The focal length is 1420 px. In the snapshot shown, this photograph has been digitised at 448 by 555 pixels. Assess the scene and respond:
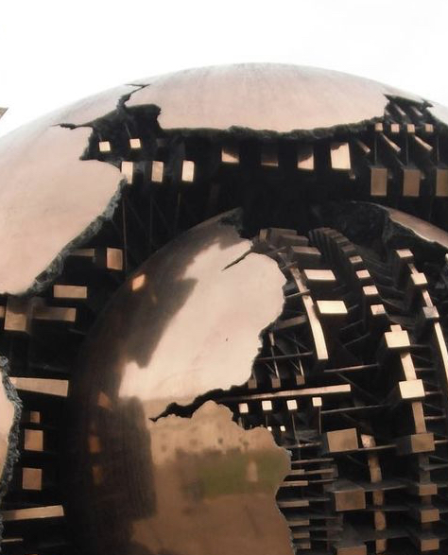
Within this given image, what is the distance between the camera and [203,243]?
4.46 m

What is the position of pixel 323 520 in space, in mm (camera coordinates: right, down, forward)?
(289, 702, 4076)

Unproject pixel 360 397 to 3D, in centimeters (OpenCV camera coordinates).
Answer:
(41, 36, 425)

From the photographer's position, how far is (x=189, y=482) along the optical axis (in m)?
4.07

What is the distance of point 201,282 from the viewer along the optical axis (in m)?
4.32

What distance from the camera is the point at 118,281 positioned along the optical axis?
456cm

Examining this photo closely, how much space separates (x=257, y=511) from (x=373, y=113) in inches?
55.8

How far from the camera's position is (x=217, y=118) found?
4.55 metres

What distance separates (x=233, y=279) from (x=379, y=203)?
687 millimetres

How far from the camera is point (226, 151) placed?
457 centimetres

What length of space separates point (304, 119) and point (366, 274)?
0.54 metres

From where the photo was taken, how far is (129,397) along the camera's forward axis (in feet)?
13.8

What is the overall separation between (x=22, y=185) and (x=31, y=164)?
103 mm

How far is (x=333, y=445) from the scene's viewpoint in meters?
4.10

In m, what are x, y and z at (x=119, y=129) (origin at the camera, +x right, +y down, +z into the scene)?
(-0.33, -0.47, 4.63)

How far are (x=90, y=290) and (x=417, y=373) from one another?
1067mm

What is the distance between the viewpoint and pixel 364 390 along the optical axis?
427cm

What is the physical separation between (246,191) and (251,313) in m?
0.61
